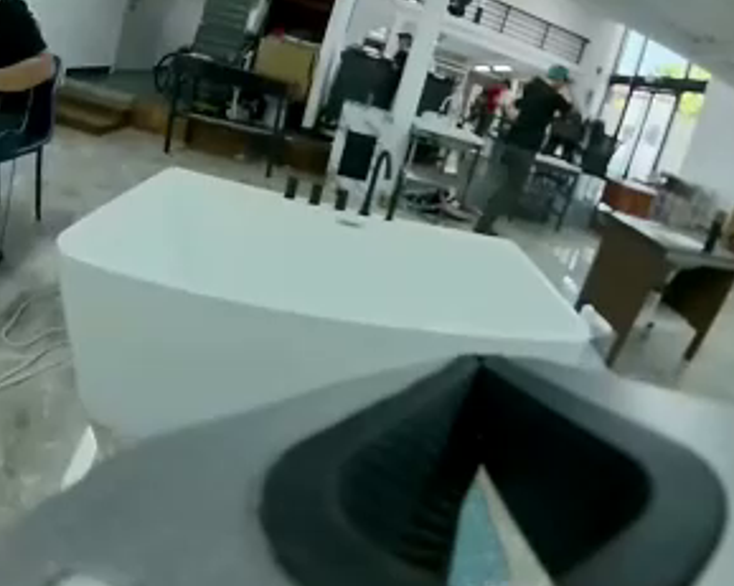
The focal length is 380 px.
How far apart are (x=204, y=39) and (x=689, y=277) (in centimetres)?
551.8

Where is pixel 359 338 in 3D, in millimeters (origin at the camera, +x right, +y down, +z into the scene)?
(-23, 132, 1158)

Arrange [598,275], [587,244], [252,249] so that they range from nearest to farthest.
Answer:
[252,249], [598,275], [587,244]

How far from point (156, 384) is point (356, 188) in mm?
3073

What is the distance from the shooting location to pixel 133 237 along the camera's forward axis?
1179mm

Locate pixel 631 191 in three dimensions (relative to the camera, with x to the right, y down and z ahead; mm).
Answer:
(3688, -1259, 4442)

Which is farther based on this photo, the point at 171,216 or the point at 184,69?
the point at 184,69

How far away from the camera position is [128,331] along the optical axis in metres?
1.138

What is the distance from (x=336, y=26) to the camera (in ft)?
12.715

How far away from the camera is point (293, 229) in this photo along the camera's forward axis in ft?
5.032

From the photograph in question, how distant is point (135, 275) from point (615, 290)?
2503mm

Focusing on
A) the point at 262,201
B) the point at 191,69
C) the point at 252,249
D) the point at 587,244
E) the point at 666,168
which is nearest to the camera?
the point at 252,249

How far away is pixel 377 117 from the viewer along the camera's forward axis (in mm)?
3628

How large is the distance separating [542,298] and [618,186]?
4.454 m

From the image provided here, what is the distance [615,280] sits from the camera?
7.196 ft

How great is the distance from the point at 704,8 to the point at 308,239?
5336 mm

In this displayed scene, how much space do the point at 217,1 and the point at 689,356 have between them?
5910mm

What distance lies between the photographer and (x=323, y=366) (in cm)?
120.6

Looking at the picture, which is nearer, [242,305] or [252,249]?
[242,305]

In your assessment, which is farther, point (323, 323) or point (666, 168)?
point (666, 168)

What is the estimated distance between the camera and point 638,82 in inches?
203.64

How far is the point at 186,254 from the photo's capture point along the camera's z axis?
3.912ft

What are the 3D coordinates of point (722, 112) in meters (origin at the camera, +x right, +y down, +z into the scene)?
(6.766, -3.056, 4.767)
